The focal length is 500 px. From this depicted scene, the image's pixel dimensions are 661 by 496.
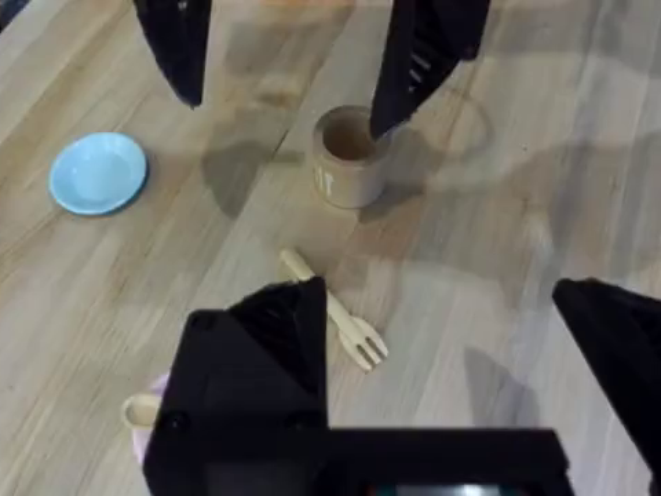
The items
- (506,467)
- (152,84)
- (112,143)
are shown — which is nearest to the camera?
(506,467)

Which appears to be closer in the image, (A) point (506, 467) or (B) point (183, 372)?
(A) point (506, 467)

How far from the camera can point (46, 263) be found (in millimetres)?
391

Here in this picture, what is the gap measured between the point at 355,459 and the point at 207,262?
1.041ft

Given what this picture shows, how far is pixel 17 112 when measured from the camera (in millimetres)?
456

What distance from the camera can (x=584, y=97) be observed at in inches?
17.87

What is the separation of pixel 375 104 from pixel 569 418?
24.4cm

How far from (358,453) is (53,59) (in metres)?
0.53

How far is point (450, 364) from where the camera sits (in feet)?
1.16

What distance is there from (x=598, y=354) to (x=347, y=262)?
0.816ft

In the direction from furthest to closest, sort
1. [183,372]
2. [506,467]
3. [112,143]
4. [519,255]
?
[112,143] > [519,255] > [183,372] > [506,467]

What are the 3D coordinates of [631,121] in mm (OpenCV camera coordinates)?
(263, -110, 441)

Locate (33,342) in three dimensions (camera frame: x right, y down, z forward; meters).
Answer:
(-0.217, 0.069, 0.364)

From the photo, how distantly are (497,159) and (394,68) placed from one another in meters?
0.20

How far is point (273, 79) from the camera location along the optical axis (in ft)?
1.54

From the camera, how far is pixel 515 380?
0.35 m

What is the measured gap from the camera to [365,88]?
462 mm

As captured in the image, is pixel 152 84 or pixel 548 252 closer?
pixel 548 252

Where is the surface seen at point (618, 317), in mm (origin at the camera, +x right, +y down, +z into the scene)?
(82, 20, 143)

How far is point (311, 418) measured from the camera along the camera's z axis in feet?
0.34

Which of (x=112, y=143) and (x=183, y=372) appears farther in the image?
(x=112, y=143)

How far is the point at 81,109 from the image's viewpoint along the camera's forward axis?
457 millimetres

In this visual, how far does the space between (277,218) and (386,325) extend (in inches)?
4.83
